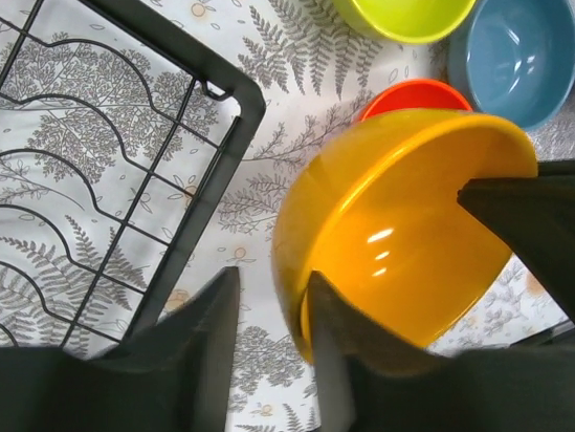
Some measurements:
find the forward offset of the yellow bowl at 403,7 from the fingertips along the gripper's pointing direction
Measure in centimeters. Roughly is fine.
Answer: Approx. 22 centimeters
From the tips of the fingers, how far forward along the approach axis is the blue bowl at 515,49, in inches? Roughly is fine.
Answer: Approx. 10 inches
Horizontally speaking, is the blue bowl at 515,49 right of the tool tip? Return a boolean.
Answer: True
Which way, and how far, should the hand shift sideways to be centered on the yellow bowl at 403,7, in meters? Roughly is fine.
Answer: 0.09 meters right
